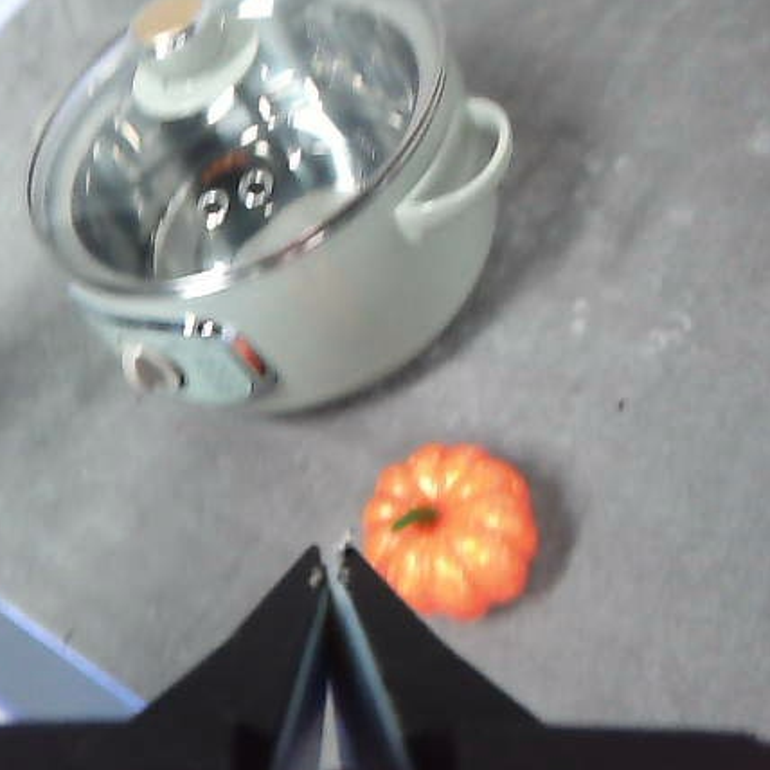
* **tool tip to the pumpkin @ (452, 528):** 23.5 centimeters.
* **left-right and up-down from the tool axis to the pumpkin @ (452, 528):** Right by 5.5 centimeters, then down by 10.8 centimeters.
